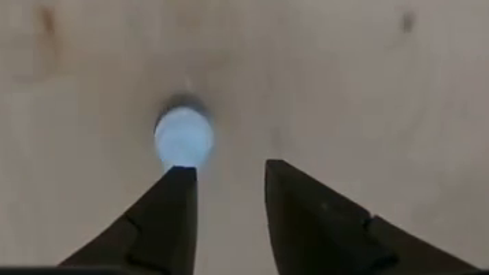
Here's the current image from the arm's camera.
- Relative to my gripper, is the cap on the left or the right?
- left
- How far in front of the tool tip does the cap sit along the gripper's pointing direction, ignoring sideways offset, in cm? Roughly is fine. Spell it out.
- three centimetres
